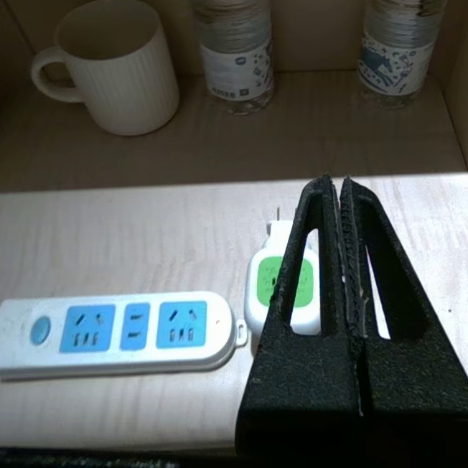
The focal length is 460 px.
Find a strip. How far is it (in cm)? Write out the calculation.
Pixel: (112, 330)
Opposite edges: (111, 295), (115, 374)
Apparent span = √((115 − 111)² + (374 − 295)²) = 79 px
Physical span ≈ 5.7 cm
Depth = focal length × physical span ÷ apparent span = 460 × 5.7 ÷ 79 = 33.2 cm
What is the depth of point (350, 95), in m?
0.499
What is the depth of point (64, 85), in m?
0.474
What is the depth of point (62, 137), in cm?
46.8
